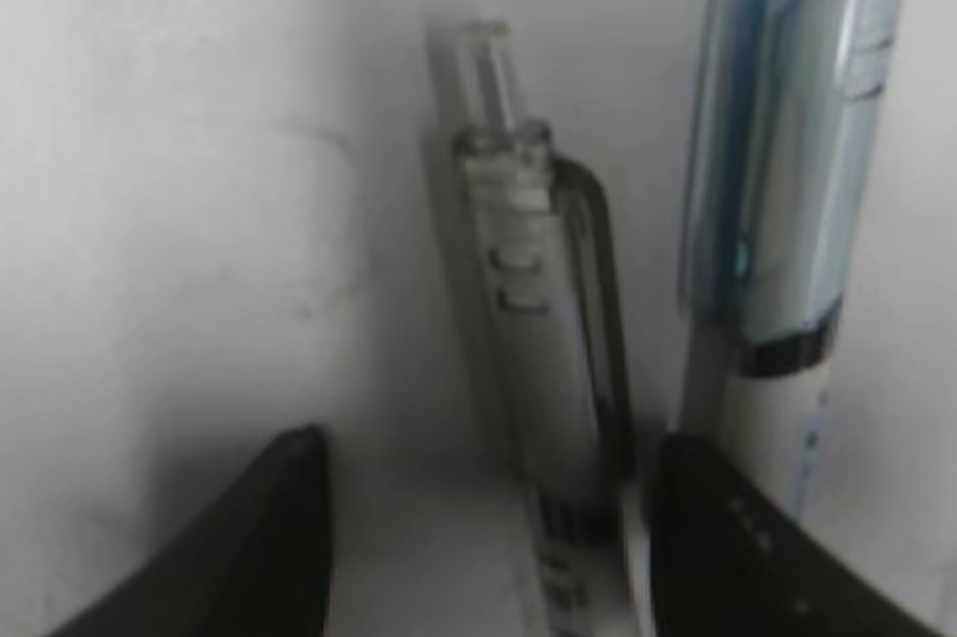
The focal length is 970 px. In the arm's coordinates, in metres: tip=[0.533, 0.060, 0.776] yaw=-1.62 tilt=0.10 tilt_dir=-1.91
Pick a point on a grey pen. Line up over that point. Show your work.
Grey pen: pixel (555, 344)
Going straight down, the gripper lands at: (481, 499)
Gap right in the picture ≈ 0.007 m
Gap up in the picture ≈ 0.025 m
Picture right, in the arm's axes = (cos(yaw), sin(yaw)) = (cos(-1.62), sin(-1.62)) = (-0.049, -0.999)
Picture up, in the arm's axes = (-sin(yaw), cos(yaw)) = (0.999, -0.049)
Move = gap right * picture right + gap up * picture up = 0.007 * (-0.049, -0.999) + 0.025 * (0.999, -0.049) = (0.025, -0.008) m
New position = tip + move = (0.533, 0.060) + (0.025, -0.008) = (0.558, 0.052) m
Distance to move = sqrt(0.025^2 + (-0.008)^2) = 0.026 m
Lined up already (within 0.02 m)? 0.026 >= 0.02, so no
